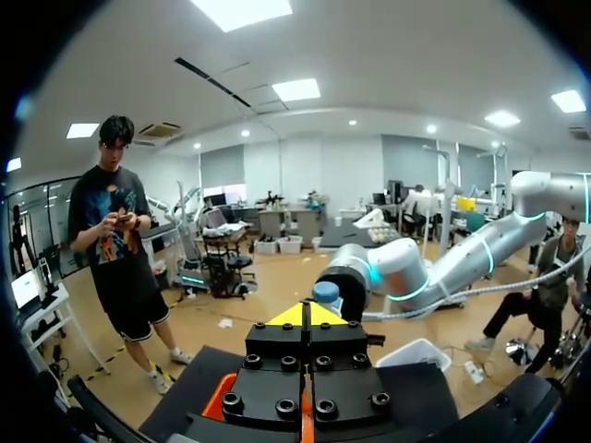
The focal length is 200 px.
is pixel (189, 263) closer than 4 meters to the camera Yes
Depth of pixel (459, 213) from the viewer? 3.66 meters
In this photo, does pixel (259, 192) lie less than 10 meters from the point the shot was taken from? Yes
